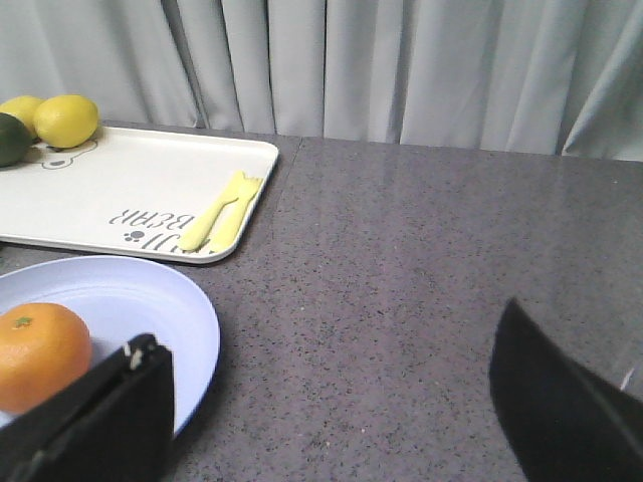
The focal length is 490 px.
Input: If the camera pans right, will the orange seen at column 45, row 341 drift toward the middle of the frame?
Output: no
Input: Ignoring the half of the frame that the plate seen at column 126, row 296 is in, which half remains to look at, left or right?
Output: right
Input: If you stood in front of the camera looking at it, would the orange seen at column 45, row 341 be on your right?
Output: yes
